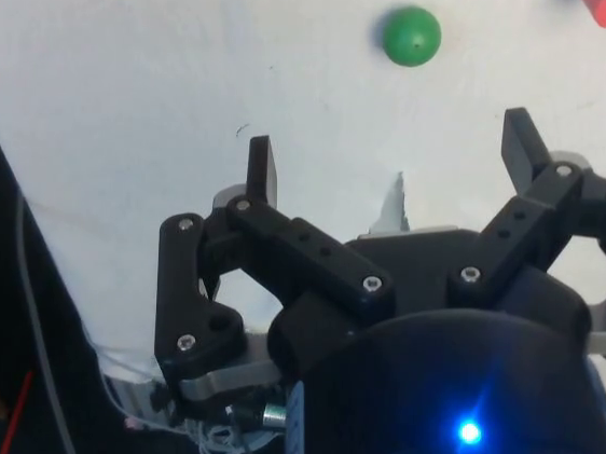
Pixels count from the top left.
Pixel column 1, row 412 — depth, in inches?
43.9

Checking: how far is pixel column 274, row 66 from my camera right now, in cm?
54.3

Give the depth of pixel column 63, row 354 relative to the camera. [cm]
117.9

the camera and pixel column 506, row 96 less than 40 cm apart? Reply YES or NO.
NO

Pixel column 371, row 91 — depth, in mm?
560

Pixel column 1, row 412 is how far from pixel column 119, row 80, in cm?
79.2

